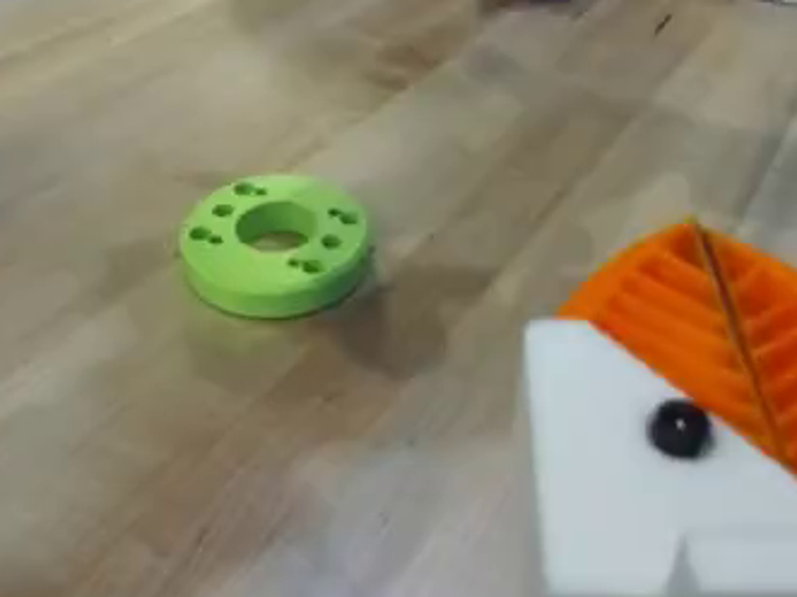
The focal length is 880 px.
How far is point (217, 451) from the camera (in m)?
0.336
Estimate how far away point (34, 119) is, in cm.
50.6
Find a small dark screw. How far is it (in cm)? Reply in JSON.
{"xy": [680, 422], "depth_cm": 11.0}
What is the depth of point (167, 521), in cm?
31.2
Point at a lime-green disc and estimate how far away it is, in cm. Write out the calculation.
Position in the image: (275, 234)
Edge pixels: (179, 246), (369, 246)
Size in the image = 369 − 179 = 190 px
Physical size ≈ 8.6 cm
Distance from the camera = focal length × physical size ÷ size in the image = 880 × 8.6 ÷ 190 = 39.8 cm
